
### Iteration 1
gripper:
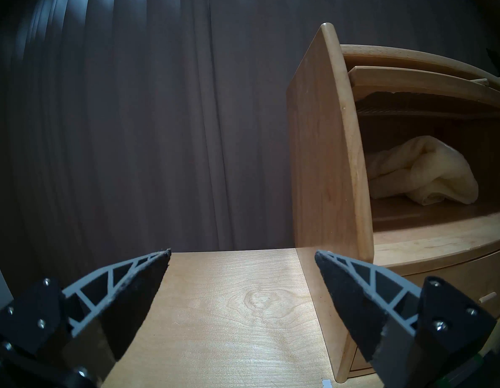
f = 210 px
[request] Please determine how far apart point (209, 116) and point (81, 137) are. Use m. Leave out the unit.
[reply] 0.777
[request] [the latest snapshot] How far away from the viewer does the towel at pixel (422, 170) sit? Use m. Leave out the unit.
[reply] 0.247
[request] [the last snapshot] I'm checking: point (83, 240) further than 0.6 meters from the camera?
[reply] yes

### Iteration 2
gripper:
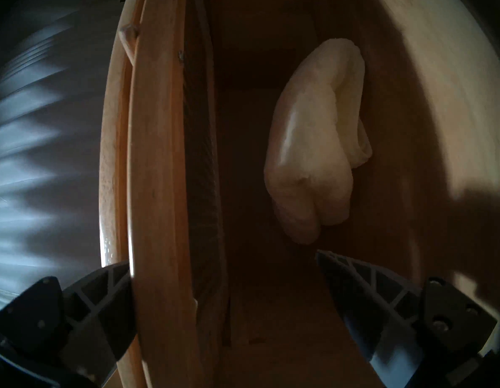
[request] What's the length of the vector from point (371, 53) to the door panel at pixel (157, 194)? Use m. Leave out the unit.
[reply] 0.214

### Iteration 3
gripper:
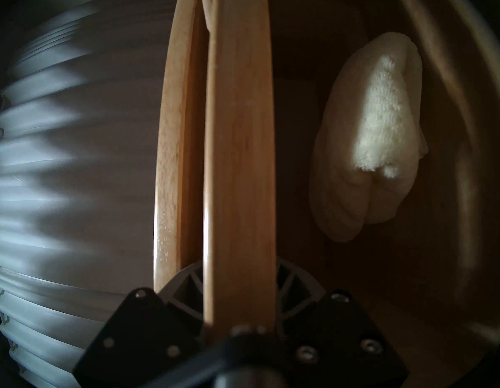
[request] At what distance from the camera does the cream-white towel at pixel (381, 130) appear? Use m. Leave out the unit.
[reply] 0.115
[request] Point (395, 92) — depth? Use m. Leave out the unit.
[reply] 0.118
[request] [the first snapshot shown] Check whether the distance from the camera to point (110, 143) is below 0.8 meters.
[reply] no
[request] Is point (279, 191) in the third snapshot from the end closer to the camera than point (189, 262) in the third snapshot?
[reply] no
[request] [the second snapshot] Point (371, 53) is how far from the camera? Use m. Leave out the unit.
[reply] 0.164
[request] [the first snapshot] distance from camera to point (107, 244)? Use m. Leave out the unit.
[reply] 1.144
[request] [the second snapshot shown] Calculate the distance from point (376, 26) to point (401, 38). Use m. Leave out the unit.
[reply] 0.036
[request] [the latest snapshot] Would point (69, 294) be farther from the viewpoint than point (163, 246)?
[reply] yes
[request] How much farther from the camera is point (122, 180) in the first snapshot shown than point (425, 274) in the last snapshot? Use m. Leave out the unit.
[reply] 0.896
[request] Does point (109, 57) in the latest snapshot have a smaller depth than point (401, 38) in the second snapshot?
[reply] no
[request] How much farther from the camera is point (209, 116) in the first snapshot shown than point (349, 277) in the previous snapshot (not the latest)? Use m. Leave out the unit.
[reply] 0.907
